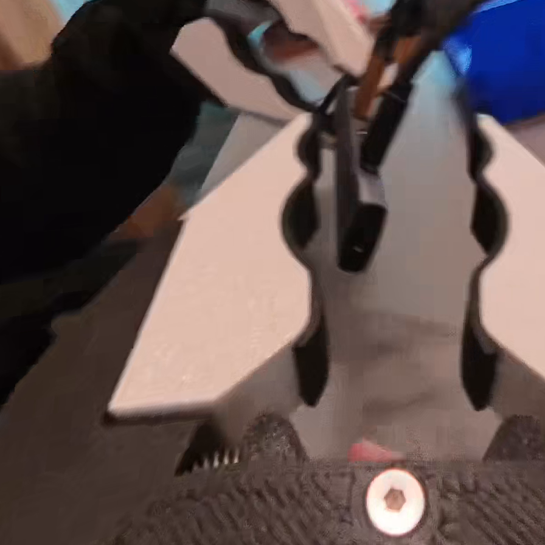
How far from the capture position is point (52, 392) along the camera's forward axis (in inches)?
3.05

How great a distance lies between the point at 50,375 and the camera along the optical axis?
3.12 inches

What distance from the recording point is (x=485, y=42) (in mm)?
302

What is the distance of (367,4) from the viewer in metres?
0.739
